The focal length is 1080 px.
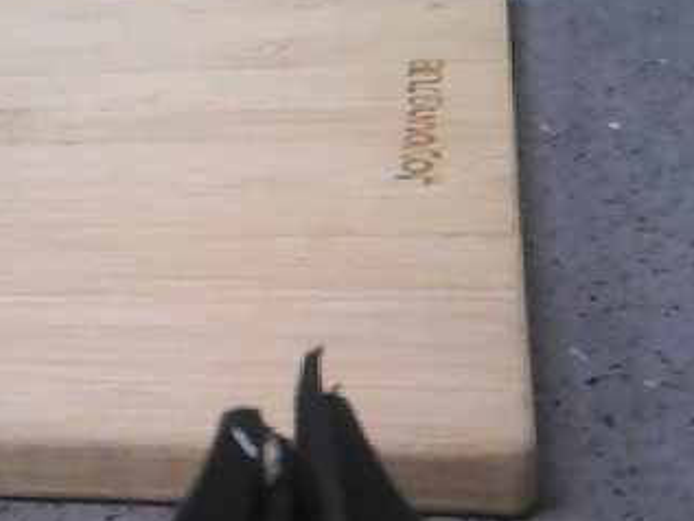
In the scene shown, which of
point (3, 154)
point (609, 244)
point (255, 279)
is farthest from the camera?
point (3, 154)

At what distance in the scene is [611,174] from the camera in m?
0.288

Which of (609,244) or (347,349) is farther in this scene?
(609,244)

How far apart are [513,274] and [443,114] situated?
73mm

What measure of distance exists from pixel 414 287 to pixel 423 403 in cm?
3.4

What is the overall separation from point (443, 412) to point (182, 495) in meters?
0.050

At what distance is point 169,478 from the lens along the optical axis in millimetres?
198

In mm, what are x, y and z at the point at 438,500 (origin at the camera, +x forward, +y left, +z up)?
(194, -16, -42)

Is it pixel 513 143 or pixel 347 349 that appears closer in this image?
pixel 347 349

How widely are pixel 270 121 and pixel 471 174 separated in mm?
62

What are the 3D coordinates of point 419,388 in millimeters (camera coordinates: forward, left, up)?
(201, -13, -23)

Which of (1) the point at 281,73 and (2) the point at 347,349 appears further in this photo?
(1) the point at 281,73

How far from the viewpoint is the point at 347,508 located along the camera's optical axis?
91 mm

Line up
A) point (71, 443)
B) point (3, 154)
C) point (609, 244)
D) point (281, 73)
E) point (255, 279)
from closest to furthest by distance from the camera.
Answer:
point (71, 443) < point (255, 279) < point (609, 244) < point (3, 154) < point (281, 73)

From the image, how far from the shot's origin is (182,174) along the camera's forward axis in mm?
271

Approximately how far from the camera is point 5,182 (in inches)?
10.77

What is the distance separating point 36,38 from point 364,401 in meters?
0.214

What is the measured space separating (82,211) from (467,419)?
11.5 cm

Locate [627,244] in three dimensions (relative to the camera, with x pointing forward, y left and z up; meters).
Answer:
(0.261, -0.066, 0.004)

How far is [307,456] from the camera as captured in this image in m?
0.100

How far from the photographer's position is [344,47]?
1.074 ft

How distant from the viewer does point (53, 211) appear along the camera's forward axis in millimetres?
261

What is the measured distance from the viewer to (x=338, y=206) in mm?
252
